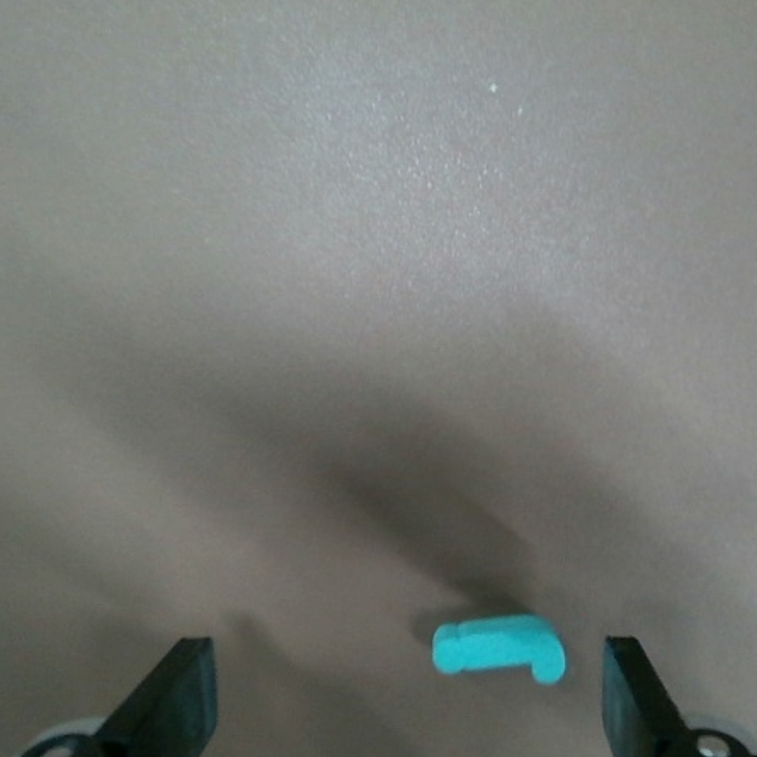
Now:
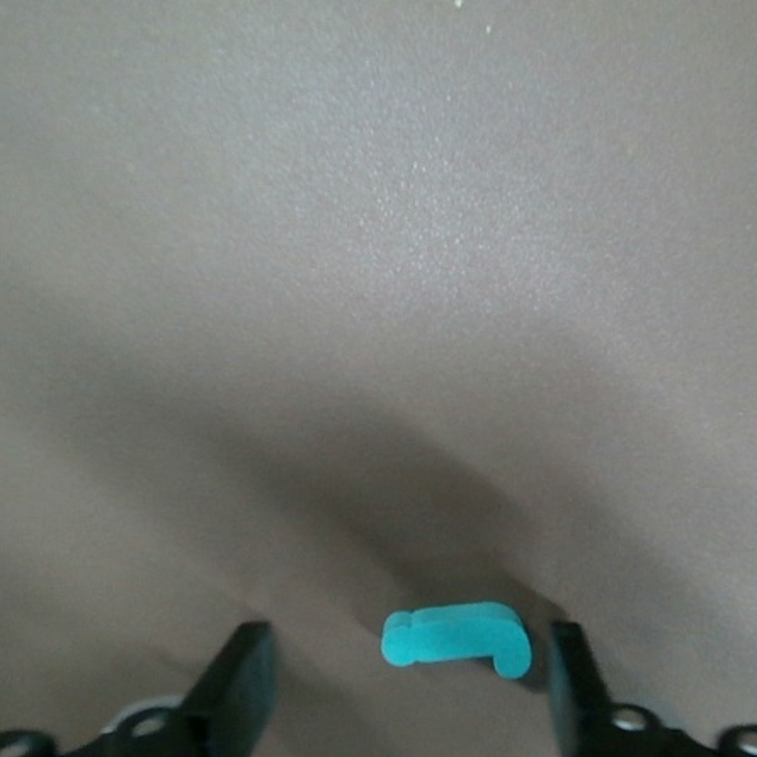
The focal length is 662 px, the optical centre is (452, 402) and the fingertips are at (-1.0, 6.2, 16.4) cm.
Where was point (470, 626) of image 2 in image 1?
[511, 637]
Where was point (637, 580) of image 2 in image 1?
[651, 568]
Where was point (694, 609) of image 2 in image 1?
[707, 598]
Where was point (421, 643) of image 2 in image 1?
[468, 653]
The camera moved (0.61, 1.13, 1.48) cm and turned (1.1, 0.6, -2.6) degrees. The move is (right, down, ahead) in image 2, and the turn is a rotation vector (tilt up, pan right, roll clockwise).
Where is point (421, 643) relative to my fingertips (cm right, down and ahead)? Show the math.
Match in image 1: (468, 653)
Lens distortion: small
Corrected for the turn = (468, 653) rotated by (-1.1, -0.6, 2.6) degrees = (449, 668)
Parallax in x = 449 - 421 = 28 px
Pixels from centre = 449 - 452 = -3 px
Depth = (focal length * move right - pixels from centre * move ahead) / parallax = (662 * 0.61 - (-3) * 1.48) / 28 = (403.82 - (-4.44)) / 28 = 408.26 / 28 = 14.6 cm
Right of the camera = (x - centre x) * depth / focal length = (421 - 452) * 14.6 / 662 = -0.7 cm
Down from the camera = (y - centre y) * depth / focal length = (643 - 402) * 14.6 / 662 = 5.3 cm
Offset = (right, down, depth) - fingertips = (-0.7, 5.3, 14.6) - (-1.0, 6.2, 16.4) = (0.3, -0.9, -1.8) cm
Would closing now pinch that exact spot? maybe
